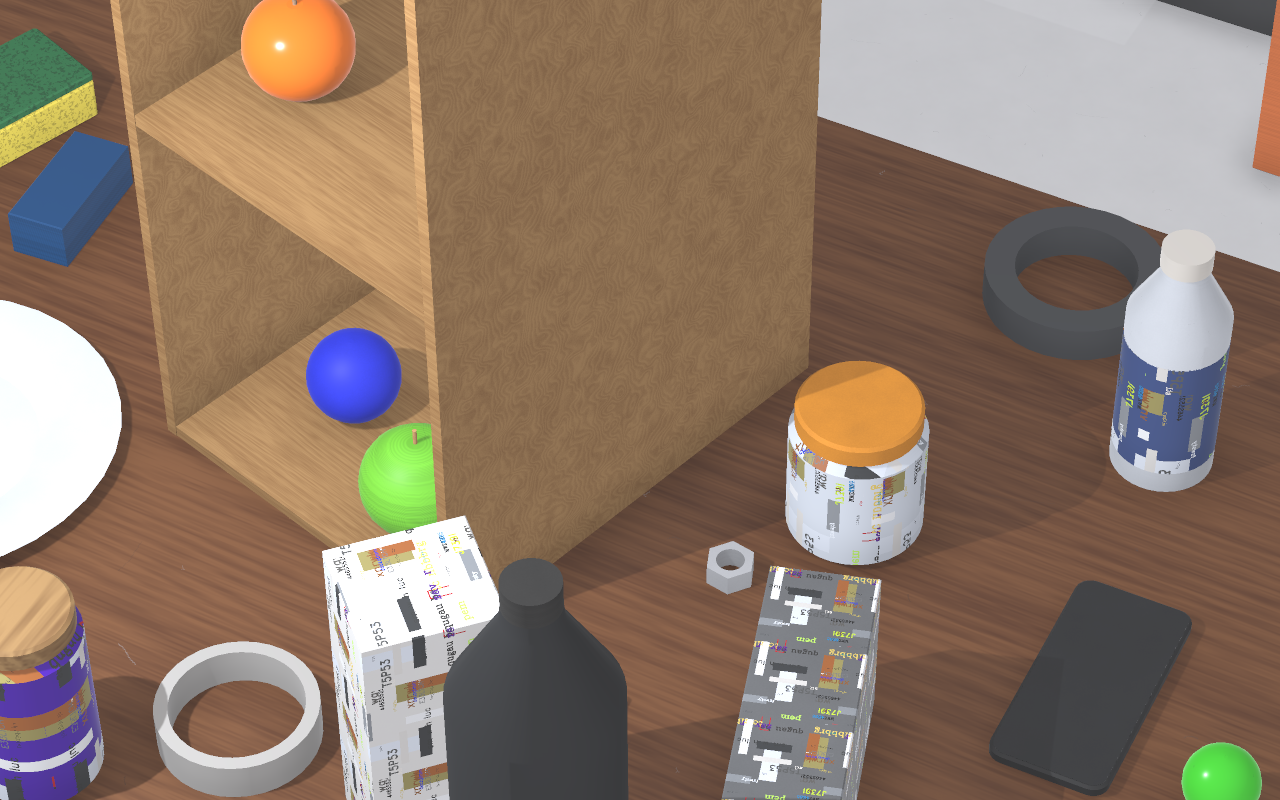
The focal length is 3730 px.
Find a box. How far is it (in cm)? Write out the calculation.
Pixel: (70, 198)
Opposite edges: (26, 254), (114, 142)
Apparent span = √((114 − 26)² + (254 − 142)²) = 142 px
Real span ≈ 9.3 cm
Distance from the camera = focal length × real span ÷ apparent span = 3730 × 9.3 ÷ 142 = 244.3 cm
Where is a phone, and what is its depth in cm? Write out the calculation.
Pixel: (1090, 688)
Opposite edges: (1036, 658), (1146, 716)
Apparent span = √((1146 − 1036)² + (716 − 658)²) = 124 px
Real span ≈ 7.0 cm
Distance from the camera = focal length × real span ÷ apparent span = 3730 × 7.0 ÷ 124 = 210.6 cm
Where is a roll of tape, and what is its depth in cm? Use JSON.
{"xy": [1056, 240], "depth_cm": 232.6}
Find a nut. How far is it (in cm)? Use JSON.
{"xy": [733, 558], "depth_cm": 214.6}
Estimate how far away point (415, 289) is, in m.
1.950
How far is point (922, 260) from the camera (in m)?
2.333
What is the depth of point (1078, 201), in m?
3.751
